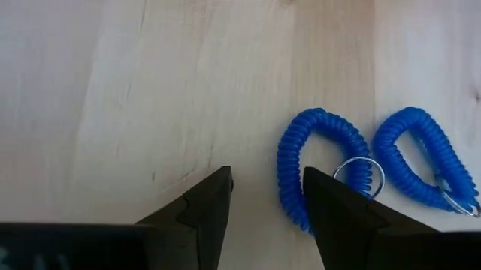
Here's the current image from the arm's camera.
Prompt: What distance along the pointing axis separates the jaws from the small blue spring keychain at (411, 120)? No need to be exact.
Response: 2 cm

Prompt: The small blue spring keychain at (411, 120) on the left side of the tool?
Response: no

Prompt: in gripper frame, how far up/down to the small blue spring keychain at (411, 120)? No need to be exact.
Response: 2 cm up

